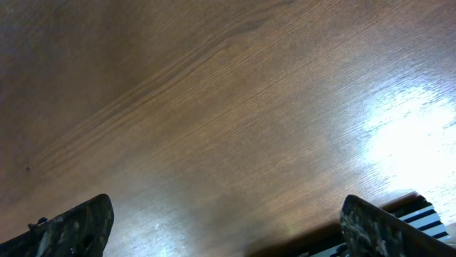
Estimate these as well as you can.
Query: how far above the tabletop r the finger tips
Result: The drop is 23.8 cm.
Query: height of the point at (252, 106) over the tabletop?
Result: It's 0.0 cm up.
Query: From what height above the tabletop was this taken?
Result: It's 31.9 cm up.
